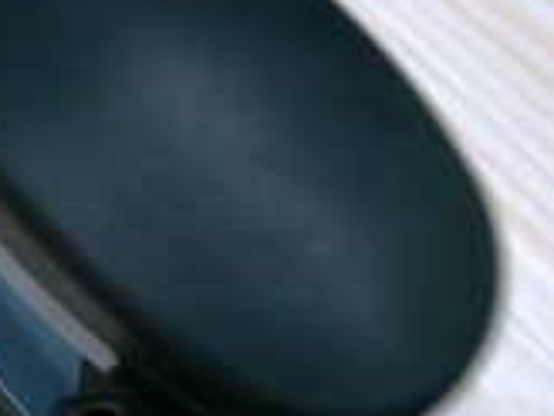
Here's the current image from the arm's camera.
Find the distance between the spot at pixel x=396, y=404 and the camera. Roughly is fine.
Somewhere near 7 cm.
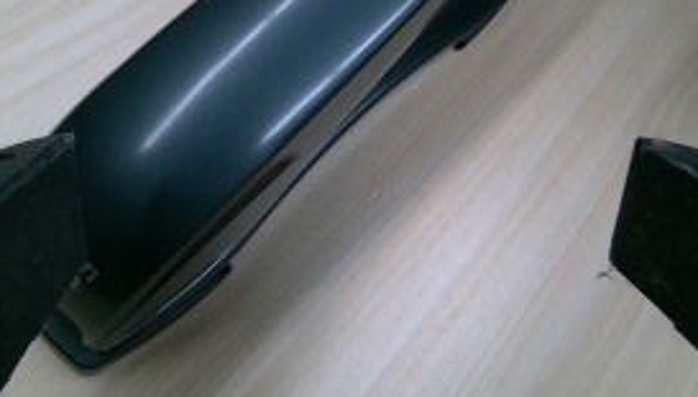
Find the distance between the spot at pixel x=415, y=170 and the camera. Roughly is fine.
Somewhere near 21 cm.
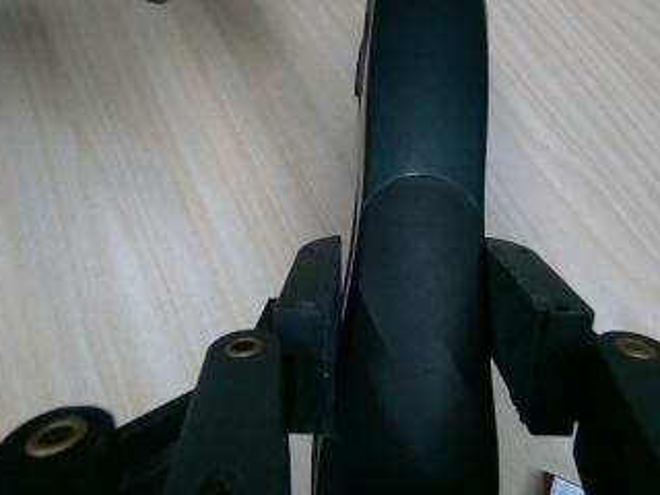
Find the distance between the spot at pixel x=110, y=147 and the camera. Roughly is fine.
Somewhere near 22 cm.
